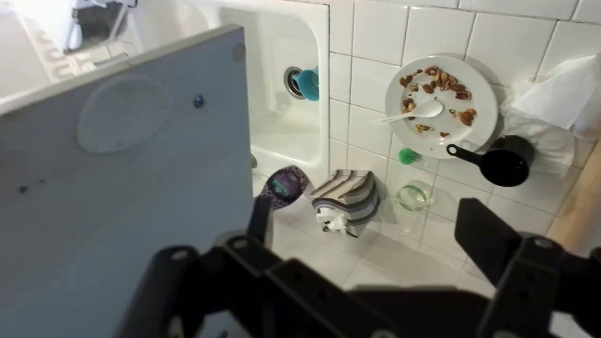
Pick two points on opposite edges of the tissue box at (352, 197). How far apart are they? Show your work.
Physical span ≈ 14.7 cm
Edges: (329, 179), (374, 215)
Apparent span = √((374 - 329)² + (215 - 179)²) = 58 px
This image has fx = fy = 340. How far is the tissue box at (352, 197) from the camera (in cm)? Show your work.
Distance from the camera = focal length × physical span / apparent span = 340 × 14.7 / 58 = 86.2 cm
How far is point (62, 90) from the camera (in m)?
0.16
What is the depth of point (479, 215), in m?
0.14
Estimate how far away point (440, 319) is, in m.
0.09
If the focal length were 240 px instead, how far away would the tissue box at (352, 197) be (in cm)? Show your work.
Distance from the camera = focal length × physical span / apparent span = 240 × 14.7 / 58 = 60.8 cm
